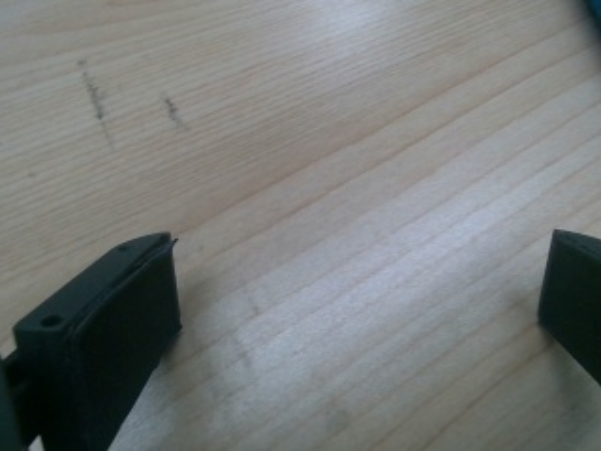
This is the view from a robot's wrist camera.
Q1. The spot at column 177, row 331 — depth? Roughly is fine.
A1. 0.10 m

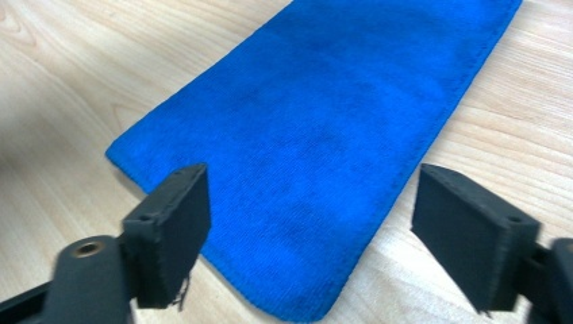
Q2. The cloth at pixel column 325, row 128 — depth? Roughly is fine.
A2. 0.17 m

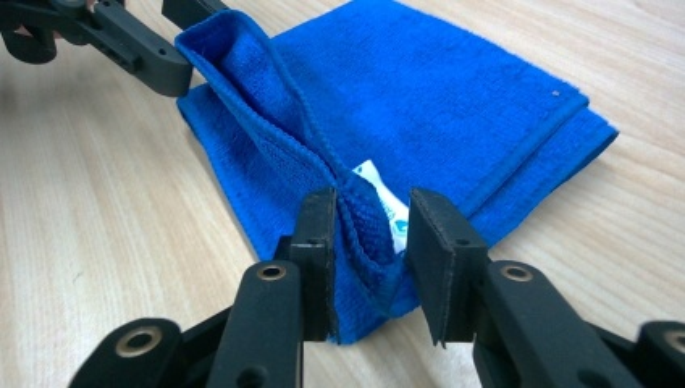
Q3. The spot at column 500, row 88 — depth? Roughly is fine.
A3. 0.15 m

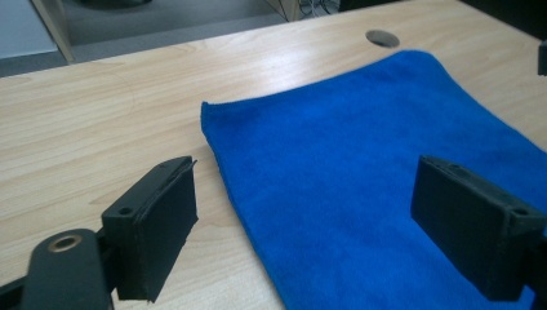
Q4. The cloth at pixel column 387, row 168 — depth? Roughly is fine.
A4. 0.24 m

